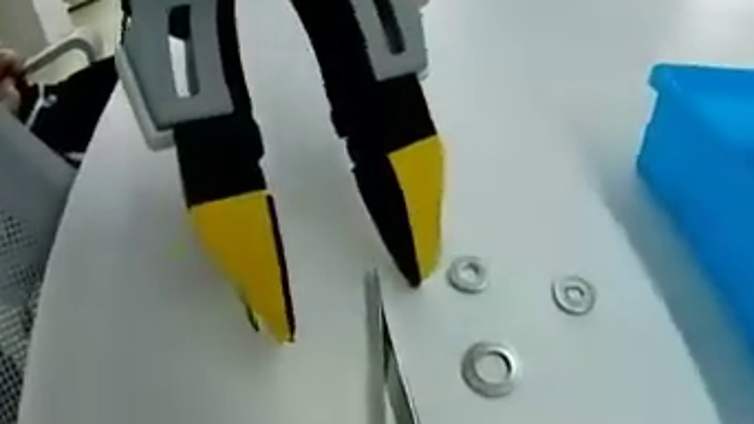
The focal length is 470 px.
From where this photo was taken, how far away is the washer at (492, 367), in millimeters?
~146 mm
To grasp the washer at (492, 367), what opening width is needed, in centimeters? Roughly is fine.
~2 cm
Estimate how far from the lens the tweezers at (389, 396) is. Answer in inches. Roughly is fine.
~5 in
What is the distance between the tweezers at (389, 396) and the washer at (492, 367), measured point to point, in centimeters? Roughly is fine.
~3 cm
